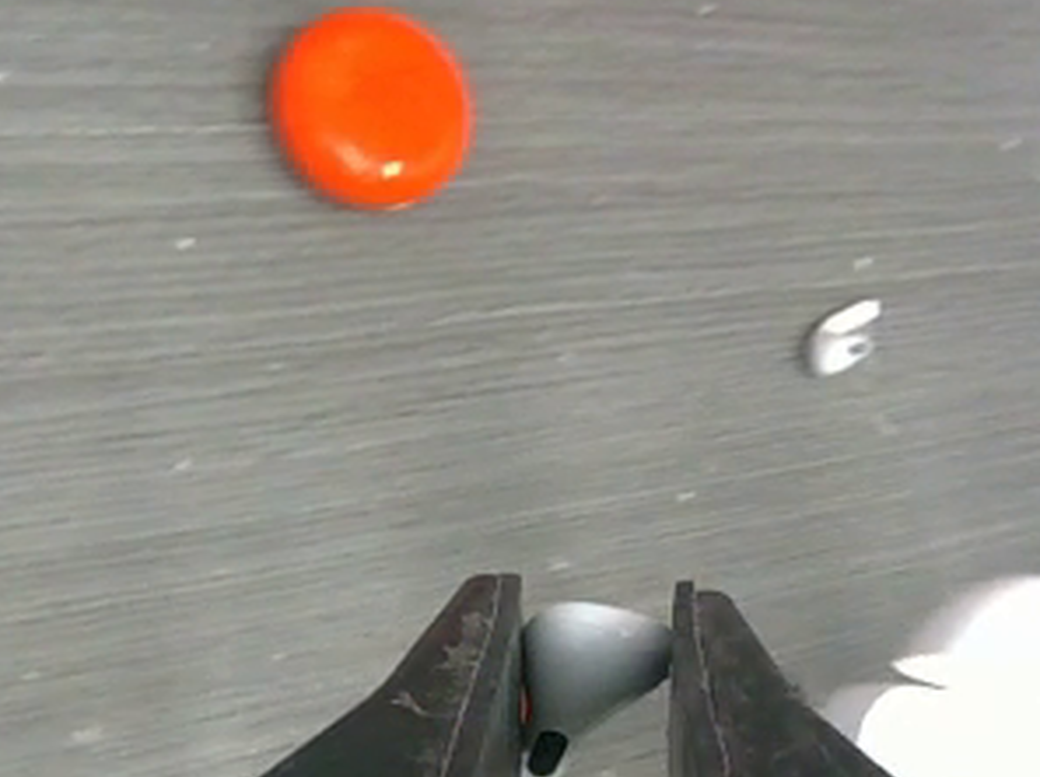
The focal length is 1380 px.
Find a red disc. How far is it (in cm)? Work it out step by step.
Pixel: (372, 96)
Opposite edges: (326, 19), (417, 201)
Span in the image = √((417 − 326)² + (201 − 19)²) = 203 px
Physical span ≈ 4.8 cm
Distance = focal length × physical span ÷ span in the image = 1380 × 4.8 ÷ 203 = 32.6 cm
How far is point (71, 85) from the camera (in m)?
0.31
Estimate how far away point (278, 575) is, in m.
0.32
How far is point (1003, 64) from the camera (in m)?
0.48
